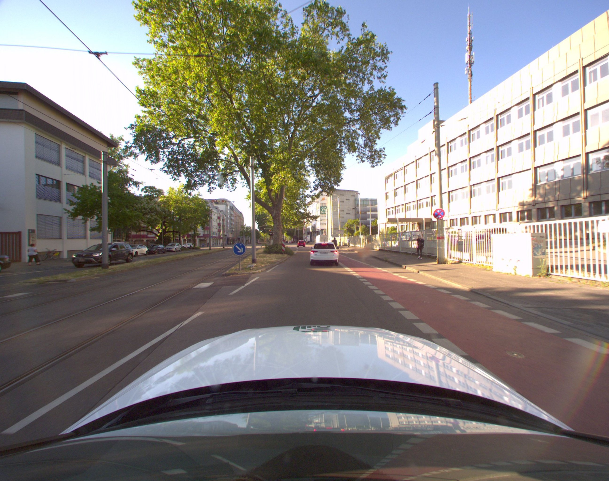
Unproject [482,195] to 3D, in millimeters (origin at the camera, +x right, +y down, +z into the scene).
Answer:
(27855, -6845, 36650)

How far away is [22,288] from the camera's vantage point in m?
8.00

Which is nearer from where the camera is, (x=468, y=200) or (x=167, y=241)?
(x=468, y=200)

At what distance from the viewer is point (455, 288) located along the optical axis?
7.24 metres

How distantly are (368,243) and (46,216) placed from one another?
118ft

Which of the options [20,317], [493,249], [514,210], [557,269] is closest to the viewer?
[20,317]

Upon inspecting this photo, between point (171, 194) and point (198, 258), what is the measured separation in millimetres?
29304

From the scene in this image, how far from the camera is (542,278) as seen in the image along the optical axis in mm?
7588

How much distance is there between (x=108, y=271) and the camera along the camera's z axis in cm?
1160

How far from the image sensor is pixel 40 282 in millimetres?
8948

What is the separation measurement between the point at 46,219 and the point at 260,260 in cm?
2352

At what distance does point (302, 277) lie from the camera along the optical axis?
30.5 feet

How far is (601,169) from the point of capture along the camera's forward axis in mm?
23642

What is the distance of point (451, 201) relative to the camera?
42.9 m

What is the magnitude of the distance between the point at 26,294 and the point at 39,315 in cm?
360

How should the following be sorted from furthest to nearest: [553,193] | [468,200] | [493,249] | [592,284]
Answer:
[468,200] > [553,193] > [493,249] > [592,284]

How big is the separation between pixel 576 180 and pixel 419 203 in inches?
1069

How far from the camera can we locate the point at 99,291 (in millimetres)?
7308

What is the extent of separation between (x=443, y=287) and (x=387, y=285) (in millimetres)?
1718

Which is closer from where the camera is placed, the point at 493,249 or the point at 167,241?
the point at 493,249

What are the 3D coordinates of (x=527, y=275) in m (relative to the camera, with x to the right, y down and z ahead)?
(7.70, 1.27, 8.03)

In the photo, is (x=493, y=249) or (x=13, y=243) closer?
(x=493, y=249)

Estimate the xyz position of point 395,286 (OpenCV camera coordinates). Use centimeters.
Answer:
(280, 152, 738)
